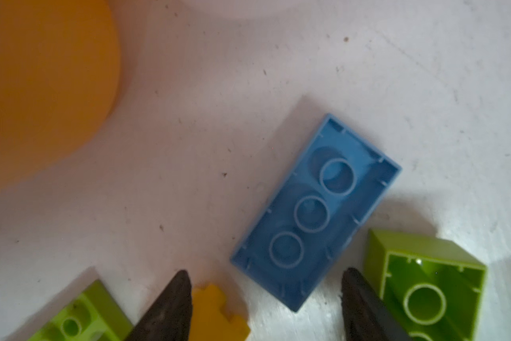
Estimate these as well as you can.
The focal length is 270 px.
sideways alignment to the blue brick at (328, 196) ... Right: 2.6 centimetres.
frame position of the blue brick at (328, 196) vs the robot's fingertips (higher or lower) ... Higher.
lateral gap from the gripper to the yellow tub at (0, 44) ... Left: 5.1 centimetres.
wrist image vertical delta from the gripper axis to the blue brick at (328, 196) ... Up: 2.2 centimetres.
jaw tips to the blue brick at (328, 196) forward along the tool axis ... 2.1 centimetres.
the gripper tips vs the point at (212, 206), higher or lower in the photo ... Lower.
